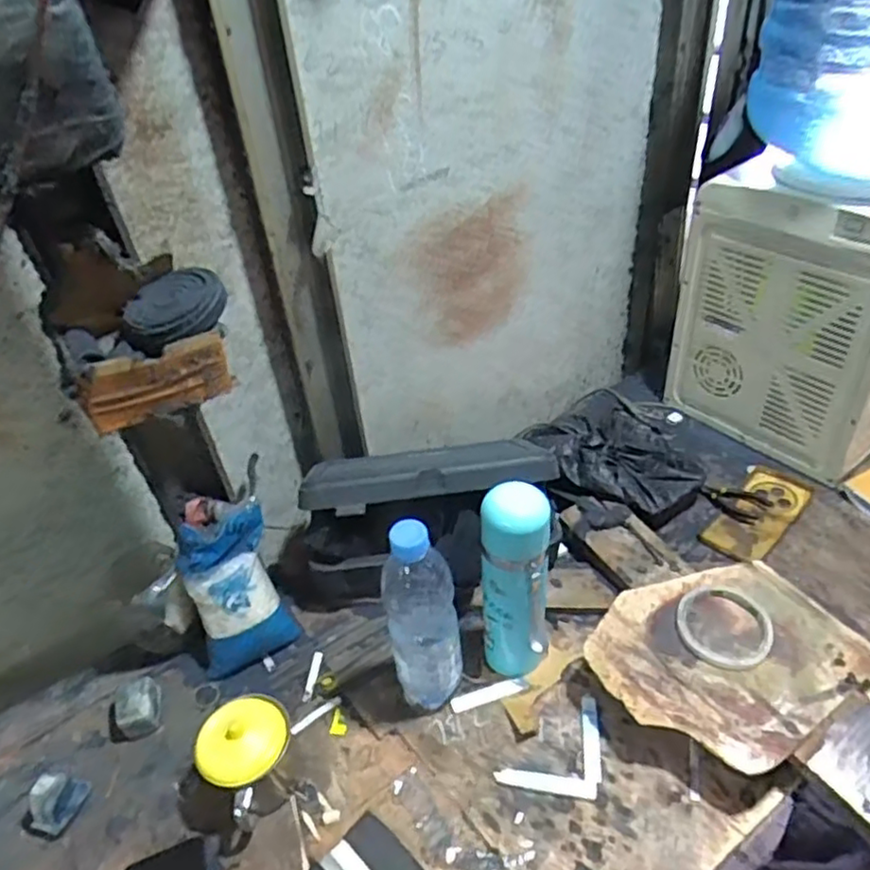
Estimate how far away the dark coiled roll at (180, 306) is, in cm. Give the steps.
Endpoints: (121, 334), (223, 285)
Actual size ≈ 9.2 cm
Size in pixels = √((223 − 121)² + (334 − 285)²) = 113 px
Focal length ≈ 670 px
Distance from the camera = focal length × actual size ÷ size in pixels = 670 × 9.2 ÷ 113 = 54.5 cm
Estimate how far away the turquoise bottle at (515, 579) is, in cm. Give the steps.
Endpoints: (515, 481), (515, 678)
Actual size ≈ 19.6 cm
Size in pixels = 678 − 481 = 197 px
Distance from the camera = focal length × actual size ÷ size in pixels = 670 × 19.6 ÷ 197 = 66.7 cm
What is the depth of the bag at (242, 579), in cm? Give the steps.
Endpoints: (225, 504), (275, 653)
Actual size ≈ 17.6 cm
Size in pixels = √((275 − 225)² + (653 − 504)²) = 157 px
Distance from the camera = focal length × actual size ÷ size in pixels = 670 × 17.6 ÷ 157 = 75.1 cm
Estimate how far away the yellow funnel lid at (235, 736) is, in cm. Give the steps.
Endpoints: (194, 741), (288, 741)
Actual size ≈ 8.5 cm
Size in pixels = 288 − 194 = 94 px
Distance from the camera = focal length × actual size ÷ size in pixels = 670 × 8.5 ÷ 94 = 60.6 cm
